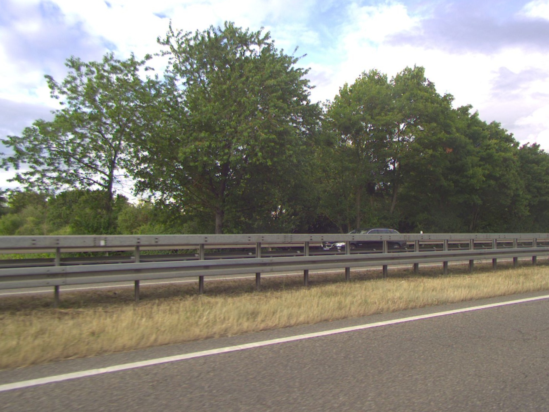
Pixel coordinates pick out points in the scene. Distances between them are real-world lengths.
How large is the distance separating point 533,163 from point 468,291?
3412 cm

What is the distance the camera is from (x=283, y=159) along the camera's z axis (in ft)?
62.2

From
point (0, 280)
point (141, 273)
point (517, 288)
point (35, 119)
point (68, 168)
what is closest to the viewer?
point (0, 280)

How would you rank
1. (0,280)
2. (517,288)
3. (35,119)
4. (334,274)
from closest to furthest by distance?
1. (0,280)
2. (517,288)
3. (334,274)
4. (35,119)

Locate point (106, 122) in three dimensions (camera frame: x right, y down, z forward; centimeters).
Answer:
(-775, -372, 1776)

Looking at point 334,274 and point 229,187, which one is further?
point 229,187

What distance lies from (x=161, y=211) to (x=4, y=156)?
9181mm

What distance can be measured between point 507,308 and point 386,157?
20.9 metres

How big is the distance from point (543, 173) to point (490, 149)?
9.57 meters

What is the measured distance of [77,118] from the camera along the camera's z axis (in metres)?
17.9

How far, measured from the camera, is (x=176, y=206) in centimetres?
2429

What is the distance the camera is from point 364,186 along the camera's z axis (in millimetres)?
34193

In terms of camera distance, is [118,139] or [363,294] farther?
[118,139]

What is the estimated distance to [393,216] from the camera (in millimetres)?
28778

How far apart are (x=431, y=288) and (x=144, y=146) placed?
16758mm

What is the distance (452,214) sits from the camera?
3177 cm

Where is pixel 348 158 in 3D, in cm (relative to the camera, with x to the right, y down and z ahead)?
(576, -355, 2976)

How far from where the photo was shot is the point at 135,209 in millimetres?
41140

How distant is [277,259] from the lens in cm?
850

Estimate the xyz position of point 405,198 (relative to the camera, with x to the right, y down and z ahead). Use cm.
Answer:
(1128, -58, 3295)

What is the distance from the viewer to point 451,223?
31.5m

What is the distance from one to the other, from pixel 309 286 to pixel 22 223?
224 feet

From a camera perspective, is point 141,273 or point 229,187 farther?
point 229,187
